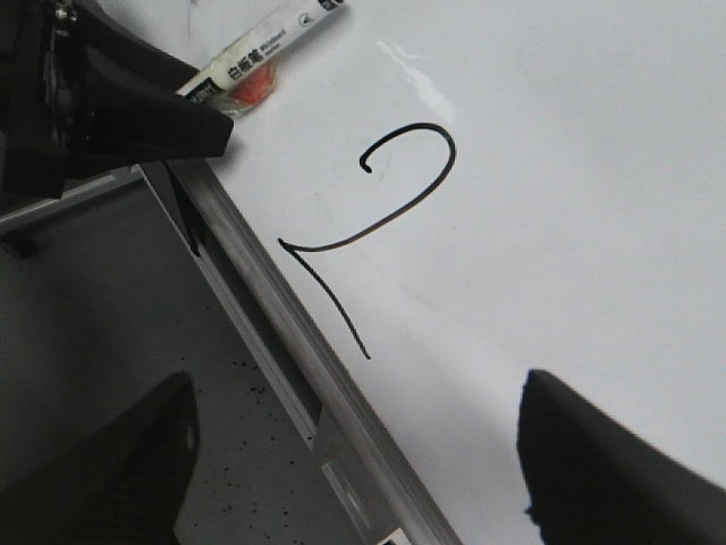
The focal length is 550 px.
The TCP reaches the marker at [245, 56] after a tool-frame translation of 5.7cm to the left, 6.9cm up and 19.1cm forward.
